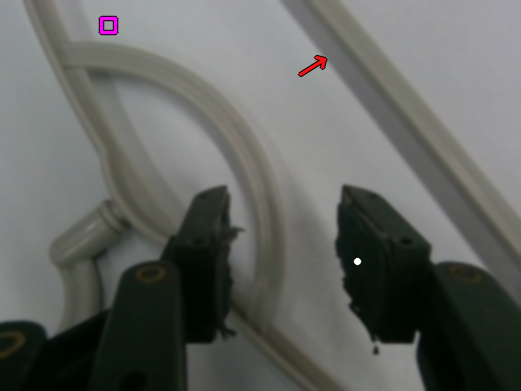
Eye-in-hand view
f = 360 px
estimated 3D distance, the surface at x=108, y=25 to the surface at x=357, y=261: 12.4 cm.
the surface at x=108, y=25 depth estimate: 13.3 cm.
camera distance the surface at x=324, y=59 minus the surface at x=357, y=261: 4.6 cm.
